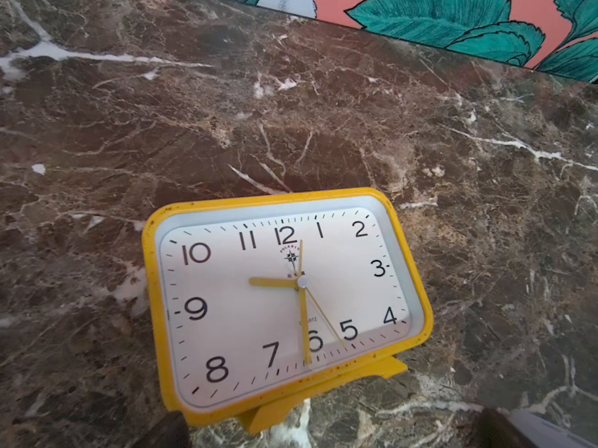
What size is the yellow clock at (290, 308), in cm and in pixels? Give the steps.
Physical size: about 14.4 cm
Edge pixels: (153, 325), (425, 293)
Apparent size = sqrt((425 - 153)^2 + (325 - 293)^2) = 274 px
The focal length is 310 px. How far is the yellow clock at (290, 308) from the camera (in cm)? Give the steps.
Depth = focal length * physical size / apparent size = 310 * 14.4 / 274 = 16.3 cm
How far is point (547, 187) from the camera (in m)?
0.362
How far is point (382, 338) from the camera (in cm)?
18.1
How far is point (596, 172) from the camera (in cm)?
42.2
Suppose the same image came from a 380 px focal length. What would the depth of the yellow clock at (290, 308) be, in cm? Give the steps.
Depth = focal length * physical size / apparent size = 380 * 14.4 / 274 = 20.0 cm
